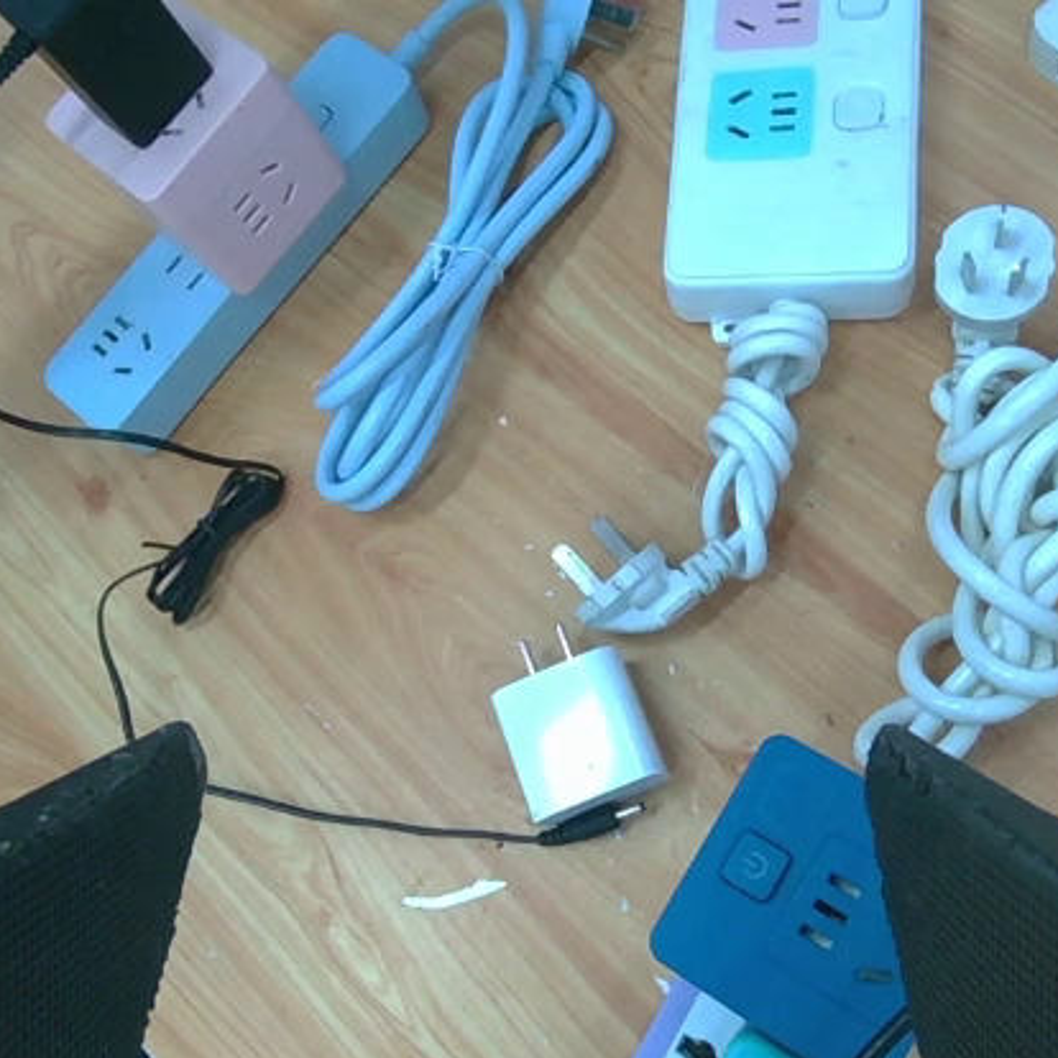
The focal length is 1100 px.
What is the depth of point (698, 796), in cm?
34.1
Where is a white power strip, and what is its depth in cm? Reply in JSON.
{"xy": [798, 77], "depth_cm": 35.8}
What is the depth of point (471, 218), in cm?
37.7
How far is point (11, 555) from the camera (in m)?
0.420
